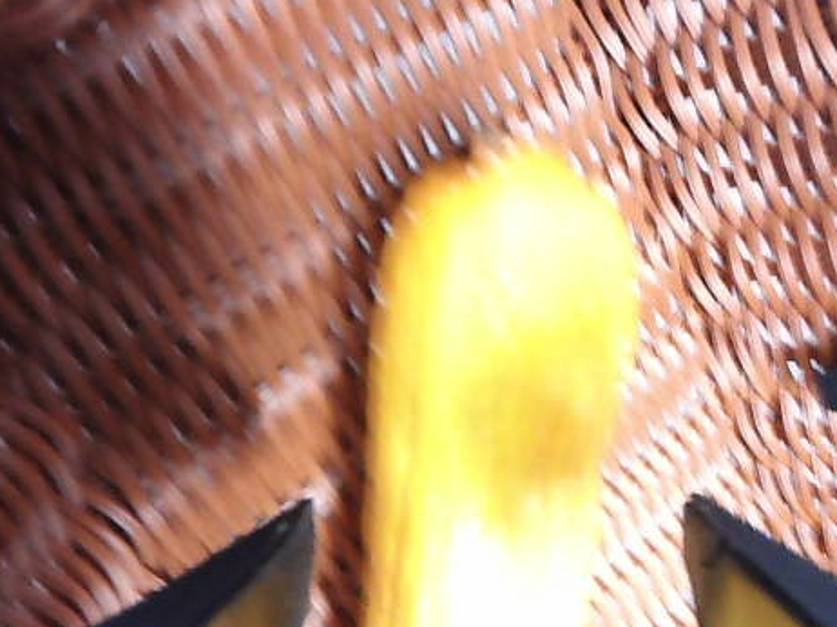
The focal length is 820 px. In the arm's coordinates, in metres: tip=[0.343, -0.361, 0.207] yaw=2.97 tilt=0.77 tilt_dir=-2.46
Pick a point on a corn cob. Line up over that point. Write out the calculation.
Corn cob: pixel (488, 468)
Going straight down, the gripper lands at: (366, 524)
Gap right in the image ~ 0.018 m
Gap up in the image ~ 0.011 m
Image right, in the arm's axes = (cos(yaw), sin(yaw)) = (cos(2.97), sin(2.97)) = (-0.985, 0.171)
Image up, in the arm's axes = (-sin(yaw), cos(yaw)) = (-0.171, -0.985)
Move = gap right * image right + gap up * image up = 0.018 * (-0.985, 0.171) + 0.011 * (-0.171, -0.985) = (-0.020, -0.008) m
Goal = tip + move = (0.343, -0.361) + (-0.020, -0.008) = (0.323, -0.369) m
Length of the move = sqrt((-0.020)**2 + (-0.008)**2) = 0.022 m
Lined up to begin with (within 0.02 m)? 0.022 >= 0.02, so no
